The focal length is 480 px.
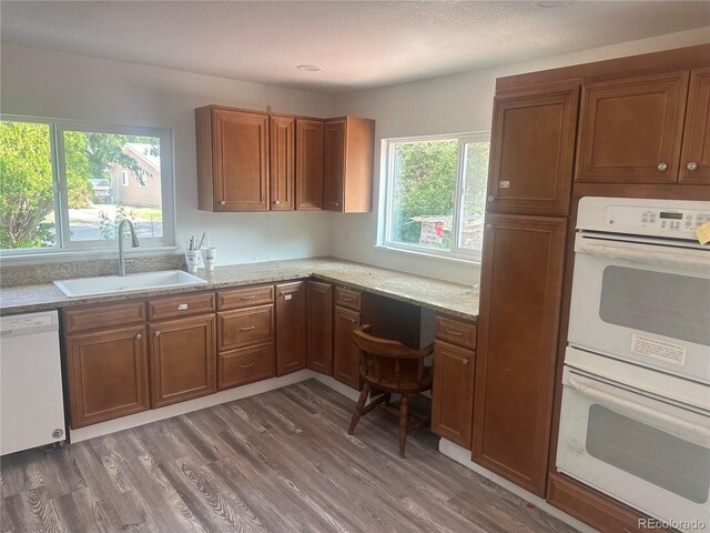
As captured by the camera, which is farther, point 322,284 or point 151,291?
point 322,284

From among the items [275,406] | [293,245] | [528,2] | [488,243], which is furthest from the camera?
[293,245]

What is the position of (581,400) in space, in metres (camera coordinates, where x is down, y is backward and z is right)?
(0.60, -2.13, 1.02)

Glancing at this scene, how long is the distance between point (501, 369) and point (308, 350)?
1766mm

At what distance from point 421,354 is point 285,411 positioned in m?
1.23

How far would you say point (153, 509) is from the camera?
2330 mm

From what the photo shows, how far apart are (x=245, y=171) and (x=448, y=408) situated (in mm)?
2199

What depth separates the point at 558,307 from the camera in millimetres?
2180

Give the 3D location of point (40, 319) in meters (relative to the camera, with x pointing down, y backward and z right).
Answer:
(0.29, -2.58, -1.71)

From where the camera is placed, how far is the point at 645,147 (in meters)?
1.87

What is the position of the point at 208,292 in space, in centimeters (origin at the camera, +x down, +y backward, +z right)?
(18, -322, -99)

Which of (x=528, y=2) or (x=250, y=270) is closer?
(x=528, y=2)

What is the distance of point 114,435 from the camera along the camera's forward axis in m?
2.99

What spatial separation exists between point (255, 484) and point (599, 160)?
7.58 ft

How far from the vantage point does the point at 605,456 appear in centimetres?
208

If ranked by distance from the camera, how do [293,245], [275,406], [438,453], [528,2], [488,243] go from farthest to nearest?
[293,245] > [275,406] > [438,453] > [488,243] > [528,2]

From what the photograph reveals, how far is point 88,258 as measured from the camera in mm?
3273

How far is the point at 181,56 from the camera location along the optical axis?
9.87ft

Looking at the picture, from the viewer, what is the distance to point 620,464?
2.04 m

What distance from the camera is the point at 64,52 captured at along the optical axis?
3.01 metres

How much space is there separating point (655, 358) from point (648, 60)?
117cm

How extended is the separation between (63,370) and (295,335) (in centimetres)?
156
